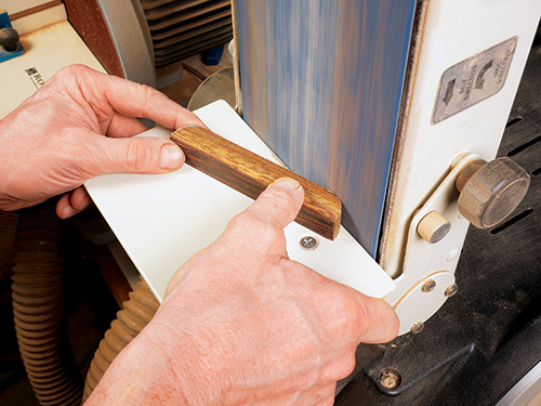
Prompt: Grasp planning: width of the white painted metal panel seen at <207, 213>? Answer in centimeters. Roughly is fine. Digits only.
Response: 12

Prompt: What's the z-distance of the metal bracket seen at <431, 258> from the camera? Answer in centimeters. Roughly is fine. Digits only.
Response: 47

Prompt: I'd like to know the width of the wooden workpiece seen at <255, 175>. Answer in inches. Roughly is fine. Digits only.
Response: 1

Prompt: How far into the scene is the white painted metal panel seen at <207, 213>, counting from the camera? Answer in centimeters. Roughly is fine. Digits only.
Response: 48

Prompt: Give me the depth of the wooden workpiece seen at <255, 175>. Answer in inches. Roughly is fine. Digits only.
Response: 18

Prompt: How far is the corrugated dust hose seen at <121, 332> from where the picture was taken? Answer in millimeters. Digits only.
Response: 587

